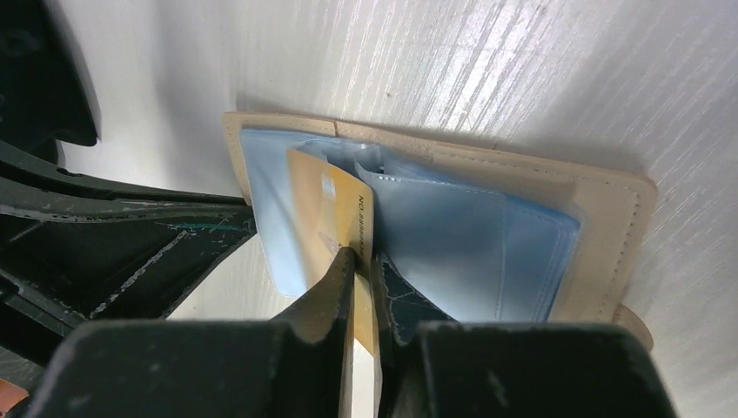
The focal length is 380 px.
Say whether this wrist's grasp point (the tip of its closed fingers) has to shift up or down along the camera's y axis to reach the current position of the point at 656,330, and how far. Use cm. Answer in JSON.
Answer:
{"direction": "down", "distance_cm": 1.8}

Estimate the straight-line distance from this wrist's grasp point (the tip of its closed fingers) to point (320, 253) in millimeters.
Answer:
29

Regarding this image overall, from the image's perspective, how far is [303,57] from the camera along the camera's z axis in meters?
0.137

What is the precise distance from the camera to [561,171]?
104 mm

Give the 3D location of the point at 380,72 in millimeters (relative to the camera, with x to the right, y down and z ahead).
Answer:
(4, -45, 122)

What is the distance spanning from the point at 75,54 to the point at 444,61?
24.7 cm

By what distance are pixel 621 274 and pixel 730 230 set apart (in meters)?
0.026

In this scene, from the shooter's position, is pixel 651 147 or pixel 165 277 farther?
pixel 165 277

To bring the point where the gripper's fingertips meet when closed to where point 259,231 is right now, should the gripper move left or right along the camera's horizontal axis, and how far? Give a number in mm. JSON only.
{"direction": "left", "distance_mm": 52}

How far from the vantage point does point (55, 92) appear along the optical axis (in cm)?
24.5

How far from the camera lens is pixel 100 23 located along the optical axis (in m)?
0.202

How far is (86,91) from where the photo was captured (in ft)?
0.815

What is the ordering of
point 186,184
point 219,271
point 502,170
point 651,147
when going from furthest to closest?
point 219,271
point 186,184
point 502,170
point 651,147

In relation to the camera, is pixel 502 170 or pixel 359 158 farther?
pixel 359 158

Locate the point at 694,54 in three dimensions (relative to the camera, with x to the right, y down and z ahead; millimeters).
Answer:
(70, -33, 80)

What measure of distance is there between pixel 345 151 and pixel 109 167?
0.234 meters

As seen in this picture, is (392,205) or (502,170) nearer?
(502,170)

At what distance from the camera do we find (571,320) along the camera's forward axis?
0.392 ft

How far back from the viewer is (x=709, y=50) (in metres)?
0.078

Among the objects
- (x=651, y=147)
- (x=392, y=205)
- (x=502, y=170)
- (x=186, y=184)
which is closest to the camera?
(x=651, y=147)

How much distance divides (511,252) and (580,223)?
0.022 metres

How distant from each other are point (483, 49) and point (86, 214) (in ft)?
0.486

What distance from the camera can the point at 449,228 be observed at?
127 millimetres

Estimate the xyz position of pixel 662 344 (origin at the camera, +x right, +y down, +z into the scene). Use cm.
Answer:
(8.7, 3.9, 11.0)

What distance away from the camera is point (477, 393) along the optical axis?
0.098 ft

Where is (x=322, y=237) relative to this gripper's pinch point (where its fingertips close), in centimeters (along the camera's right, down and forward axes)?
(-1.8, -0.5, 1.5)

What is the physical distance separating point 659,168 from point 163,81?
0.696 ft
